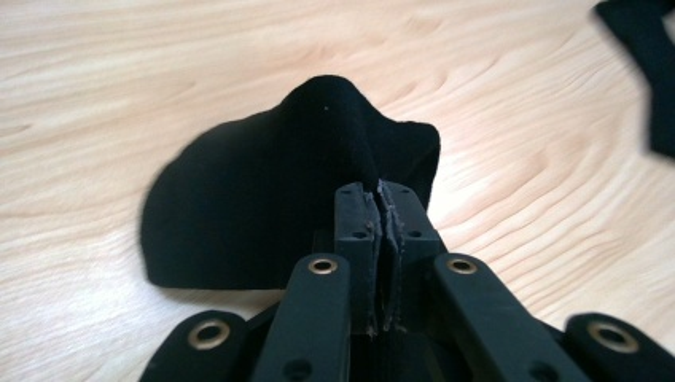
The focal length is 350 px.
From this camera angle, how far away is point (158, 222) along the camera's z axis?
6.87 inches

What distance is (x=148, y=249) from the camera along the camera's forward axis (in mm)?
171

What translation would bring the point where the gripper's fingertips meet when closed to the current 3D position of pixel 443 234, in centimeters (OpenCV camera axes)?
(5.3, 1.8, 9.1)

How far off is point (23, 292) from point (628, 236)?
33.9 cm

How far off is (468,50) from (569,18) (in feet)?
0.505

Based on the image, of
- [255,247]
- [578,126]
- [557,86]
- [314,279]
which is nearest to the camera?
[314,279]

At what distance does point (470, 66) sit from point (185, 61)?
0.232 metres

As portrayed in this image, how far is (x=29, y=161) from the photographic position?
0.193 meters

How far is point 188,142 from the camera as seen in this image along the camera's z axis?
0.705 ft

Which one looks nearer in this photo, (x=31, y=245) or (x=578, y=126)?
(x=31, y=245)

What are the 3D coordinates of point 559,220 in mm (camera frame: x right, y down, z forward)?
(143, 19, 221)

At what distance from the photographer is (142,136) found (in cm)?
21.3

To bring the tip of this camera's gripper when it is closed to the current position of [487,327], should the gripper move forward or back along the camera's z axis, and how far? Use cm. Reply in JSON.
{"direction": "back", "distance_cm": 5.9}

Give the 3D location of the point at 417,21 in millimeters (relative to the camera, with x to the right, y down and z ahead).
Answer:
(75, -161, 325)

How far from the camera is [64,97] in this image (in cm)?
22.1

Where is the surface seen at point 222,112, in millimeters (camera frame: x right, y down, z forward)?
(-78, -53, 232)

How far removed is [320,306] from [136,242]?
0.509 ft

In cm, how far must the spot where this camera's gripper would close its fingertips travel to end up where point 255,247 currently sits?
6.2

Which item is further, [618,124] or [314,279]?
[618,124]

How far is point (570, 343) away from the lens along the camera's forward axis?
54 millimetres

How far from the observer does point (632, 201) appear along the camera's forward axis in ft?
0.783

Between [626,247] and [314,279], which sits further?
[626,247]

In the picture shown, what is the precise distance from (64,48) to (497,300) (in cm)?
31.3

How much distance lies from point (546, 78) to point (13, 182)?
390mm

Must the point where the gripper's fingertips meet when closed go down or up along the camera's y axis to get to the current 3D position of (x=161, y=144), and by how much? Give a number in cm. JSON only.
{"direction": "up", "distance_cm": 3.7}

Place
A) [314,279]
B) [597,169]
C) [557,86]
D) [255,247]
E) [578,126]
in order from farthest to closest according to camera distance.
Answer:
[557,86] → [578,126] → [597,169] → [255,247] → [314,279]

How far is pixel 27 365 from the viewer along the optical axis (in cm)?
14.4
